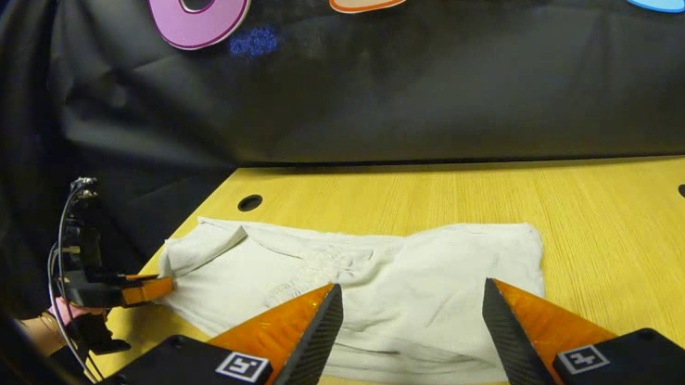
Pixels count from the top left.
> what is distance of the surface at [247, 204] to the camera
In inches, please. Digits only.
24.4
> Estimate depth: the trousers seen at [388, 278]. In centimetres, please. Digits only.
30.5
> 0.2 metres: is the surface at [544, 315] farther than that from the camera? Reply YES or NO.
NO
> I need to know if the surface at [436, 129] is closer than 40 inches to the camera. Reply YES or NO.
YES
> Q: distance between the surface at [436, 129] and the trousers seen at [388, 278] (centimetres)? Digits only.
31.5
